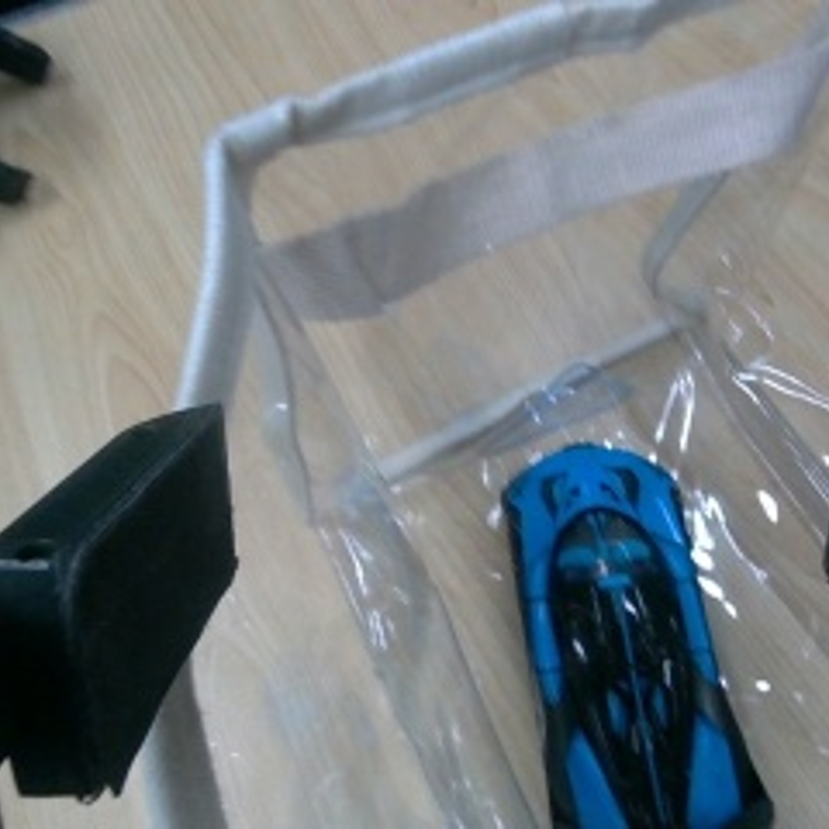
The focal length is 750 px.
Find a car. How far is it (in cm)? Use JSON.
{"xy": [630, 675], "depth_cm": 25.2}
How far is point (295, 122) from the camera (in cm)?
13.0
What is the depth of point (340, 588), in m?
0.300
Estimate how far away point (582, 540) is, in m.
0.279
